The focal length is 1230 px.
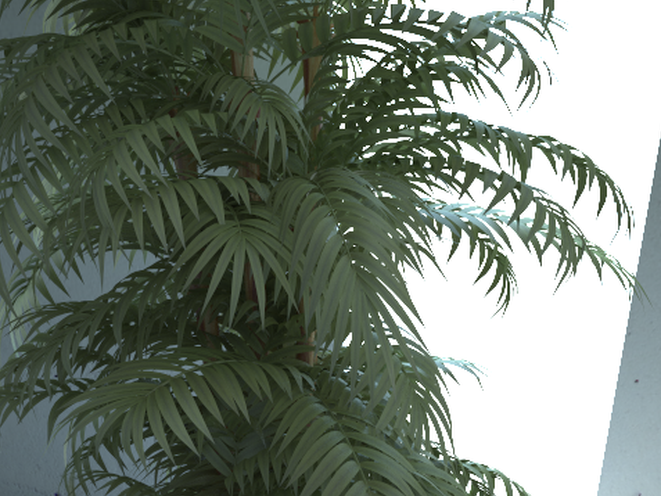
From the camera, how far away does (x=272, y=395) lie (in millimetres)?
1439

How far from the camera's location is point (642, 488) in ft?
10.7

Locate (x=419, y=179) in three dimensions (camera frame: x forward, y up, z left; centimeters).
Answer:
(170, 9, -12)

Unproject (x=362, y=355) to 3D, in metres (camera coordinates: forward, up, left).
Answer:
(1.44, -0.13, -0.04)

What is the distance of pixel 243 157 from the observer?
1.57m

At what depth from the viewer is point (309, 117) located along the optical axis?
1.57 m

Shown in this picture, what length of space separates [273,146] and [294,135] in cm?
33

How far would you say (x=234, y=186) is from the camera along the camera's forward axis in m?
1.37

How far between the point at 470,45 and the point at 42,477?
218cm

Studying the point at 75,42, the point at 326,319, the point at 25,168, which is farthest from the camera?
the point at 75,42

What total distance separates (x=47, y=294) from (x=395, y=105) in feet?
2.07

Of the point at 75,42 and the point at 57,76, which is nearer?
the point at 57,76

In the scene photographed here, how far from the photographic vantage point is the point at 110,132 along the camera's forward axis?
1.50 m

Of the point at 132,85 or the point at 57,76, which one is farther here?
the point at 132,85

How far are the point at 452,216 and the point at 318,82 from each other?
0.88ft

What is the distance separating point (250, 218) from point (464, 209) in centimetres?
37

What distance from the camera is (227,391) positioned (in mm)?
1321

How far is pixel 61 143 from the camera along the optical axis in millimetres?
1454

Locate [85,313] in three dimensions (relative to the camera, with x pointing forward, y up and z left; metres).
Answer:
(1.58, -0.09, 0.32)

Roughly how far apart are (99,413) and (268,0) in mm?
541

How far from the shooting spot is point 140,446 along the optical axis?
1240 mm

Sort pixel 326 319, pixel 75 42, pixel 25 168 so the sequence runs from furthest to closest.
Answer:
1. pixel 75 42
2. pixel 25 168
3. pixel 326 319

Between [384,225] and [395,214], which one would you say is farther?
[395,214]
